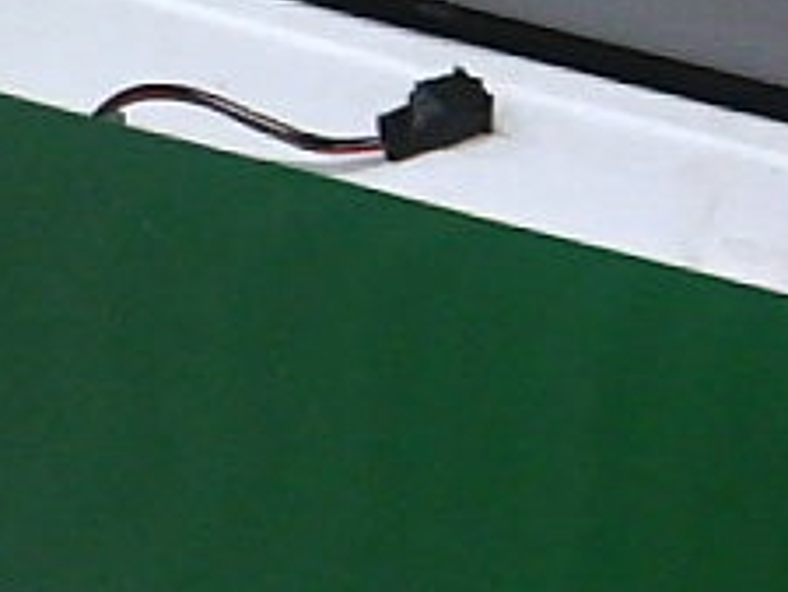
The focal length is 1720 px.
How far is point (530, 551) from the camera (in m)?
0.365
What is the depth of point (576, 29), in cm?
60.4
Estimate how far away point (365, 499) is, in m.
0.370
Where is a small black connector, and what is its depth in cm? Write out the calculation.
Pixel: (453, 110)
Edges: (378, 135), (490, 93)
Apparent size = √((490 − 378)² + (135 − 93)²) = 120 px
Physical size ≈ 4.0 cm
Distance from the camera = focal length × physical size ÷ apparent size = 1720 × 4.0 ÷ 120 = 57.3 cm
